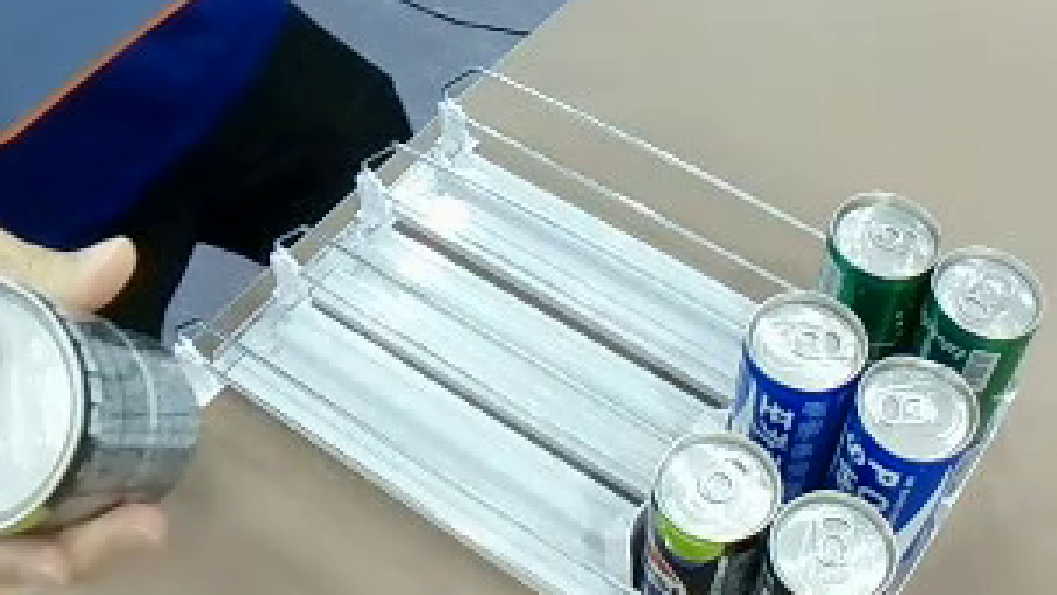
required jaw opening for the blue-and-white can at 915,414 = 45 millimetres.
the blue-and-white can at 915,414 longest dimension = 64 millimetres.
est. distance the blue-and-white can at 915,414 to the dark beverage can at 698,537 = 102 millimetres.
